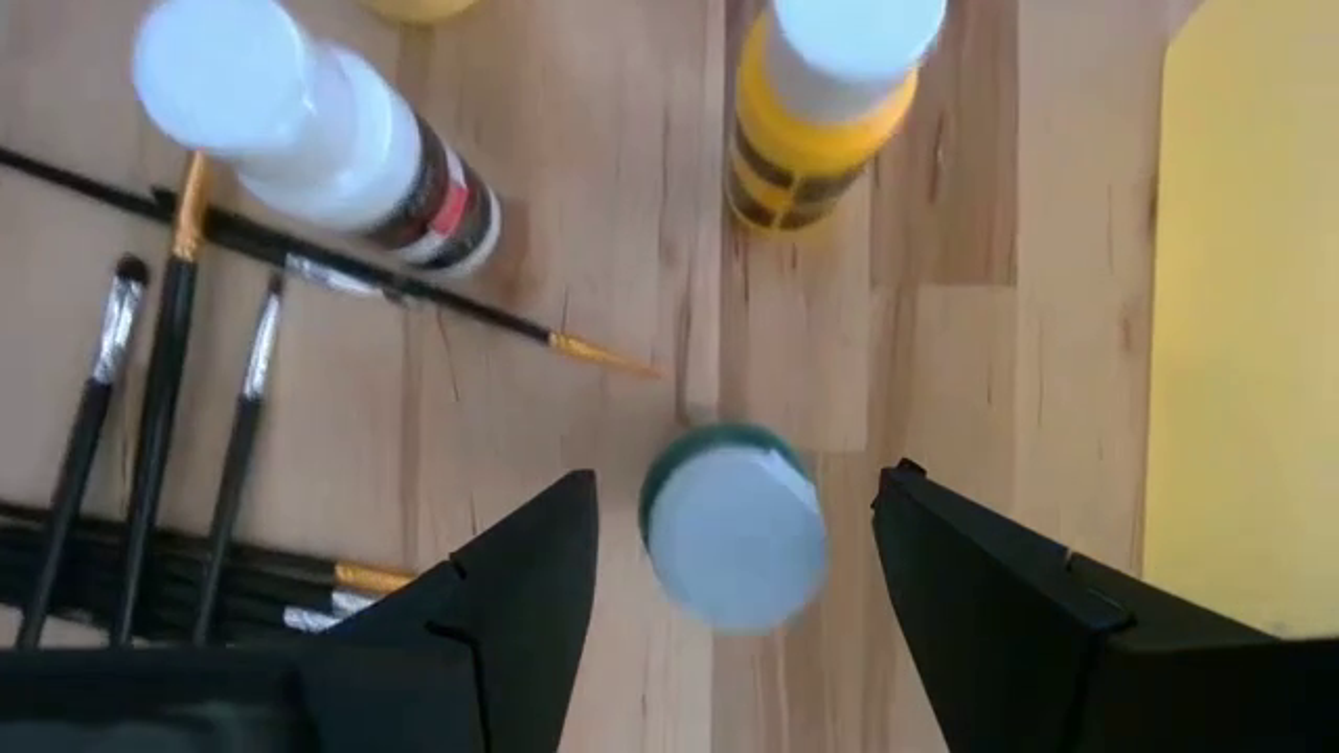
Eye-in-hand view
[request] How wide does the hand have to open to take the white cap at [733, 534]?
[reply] Looks like 27 mm.
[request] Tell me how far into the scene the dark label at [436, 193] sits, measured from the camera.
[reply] Somewhere near 153 mm.
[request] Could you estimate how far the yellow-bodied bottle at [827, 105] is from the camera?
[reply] About 114 mm.
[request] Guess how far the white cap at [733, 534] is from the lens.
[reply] Approximately 101 mm.
